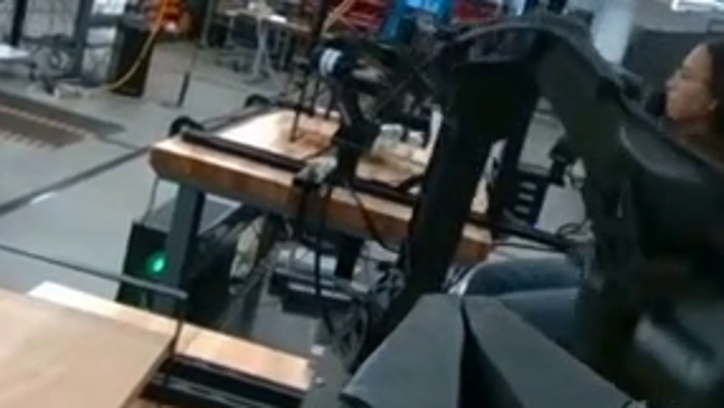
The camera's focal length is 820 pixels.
**Say the depth of the spot at pixel 74,381. (in meters)**
0.52 meters

**The spot at pixel 254,67 vs the spot at pixel 127,193: how much deeper into the scene is the first, in meters?**
1.36 meters

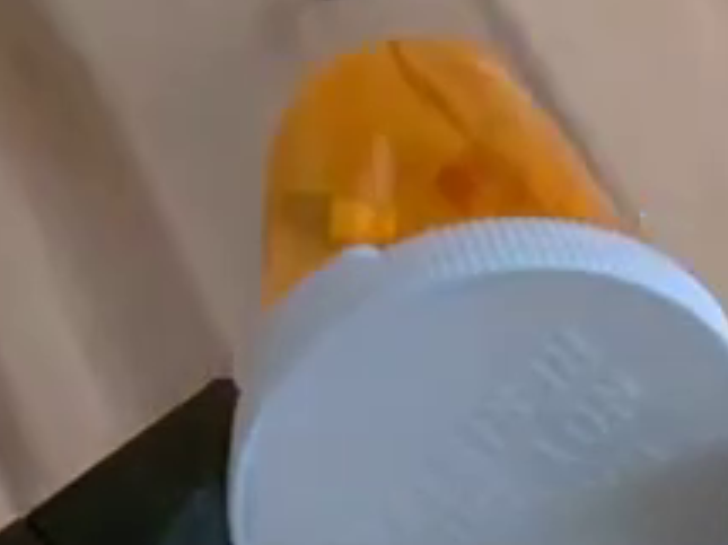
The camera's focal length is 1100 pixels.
**Say the depth of the spot at pixel 360,502. (in meters)**
0.09 meters

**The spot at pixel 49,42 vs the spot at pixel 499,302: how much deeper into the scene is the first, in meters?**
0.30 meters

